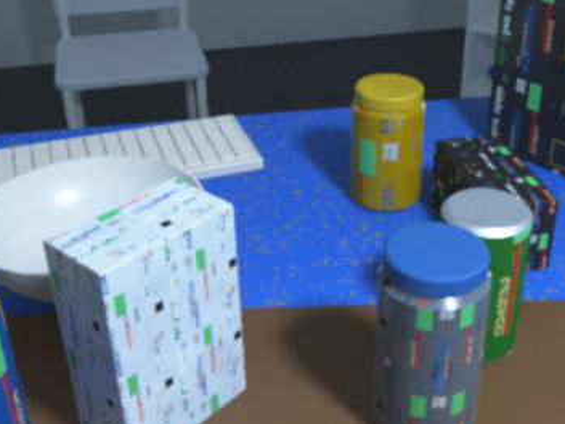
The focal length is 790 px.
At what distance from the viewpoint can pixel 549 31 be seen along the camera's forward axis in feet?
2.611

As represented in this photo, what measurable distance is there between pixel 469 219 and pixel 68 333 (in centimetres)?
27.7

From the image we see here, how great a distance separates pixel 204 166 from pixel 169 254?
1.288 feet

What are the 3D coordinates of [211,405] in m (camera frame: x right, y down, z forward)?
(-0.049, 0.135, 0.562)

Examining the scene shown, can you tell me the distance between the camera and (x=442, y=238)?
0.489 metres

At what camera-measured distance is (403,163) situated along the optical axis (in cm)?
76.3

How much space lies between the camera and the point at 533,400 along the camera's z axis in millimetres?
562

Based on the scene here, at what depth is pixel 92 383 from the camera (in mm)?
513

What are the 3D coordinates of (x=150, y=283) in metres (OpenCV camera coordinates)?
(-0.077, 0.042, 0.476)

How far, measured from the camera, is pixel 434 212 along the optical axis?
2.600 ft

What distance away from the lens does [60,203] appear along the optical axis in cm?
77.1

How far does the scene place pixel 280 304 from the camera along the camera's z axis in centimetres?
67.4

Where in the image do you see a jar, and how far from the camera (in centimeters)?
(430, 334), 47.0 centimeters

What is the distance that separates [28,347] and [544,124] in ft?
1.849
